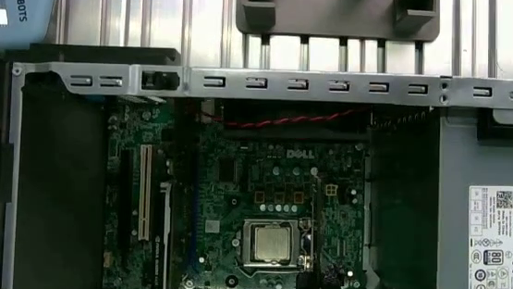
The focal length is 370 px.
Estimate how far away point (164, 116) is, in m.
0.35
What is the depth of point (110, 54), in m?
0.22
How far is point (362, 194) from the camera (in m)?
0.36
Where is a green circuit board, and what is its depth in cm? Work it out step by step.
Location: (213, 214)
Endpoints: (105, 226), (362, 236)
Size in pixels = sqrt((362 - 105)^2 + (236 - 226)^2) = 257 px
Actual size: about 24.2 cm
Distance from the camera = focal length * actual size / size in pixels = 370 * 24.2 / 257 = 34.8 cm
